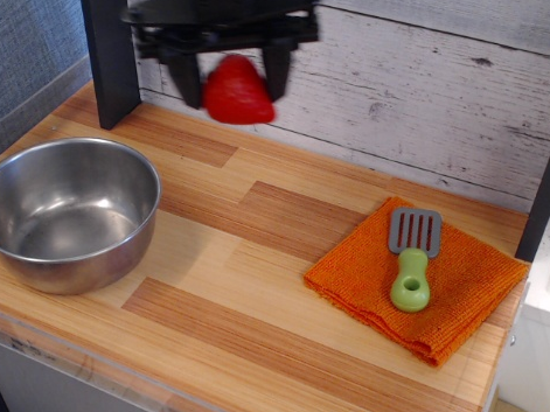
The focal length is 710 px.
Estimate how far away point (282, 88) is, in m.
0.41
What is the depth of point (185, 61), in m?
0.38
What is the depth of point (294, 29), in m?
0.38
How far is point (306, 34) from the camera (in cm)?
38.5
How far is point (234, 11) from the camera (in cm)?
35.8
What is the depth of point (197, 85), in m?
0.42
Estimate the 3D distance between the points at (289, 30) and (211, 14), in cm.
4.3
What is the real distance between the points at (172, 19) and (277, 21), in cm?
5.5
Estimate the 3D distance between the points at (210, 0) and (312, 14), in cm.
5.7
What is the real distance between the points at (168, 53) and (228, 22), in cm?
3.7
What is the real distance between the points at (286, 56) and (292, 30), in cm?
1.4
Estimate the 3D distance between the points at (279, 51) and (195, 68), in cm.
5.7
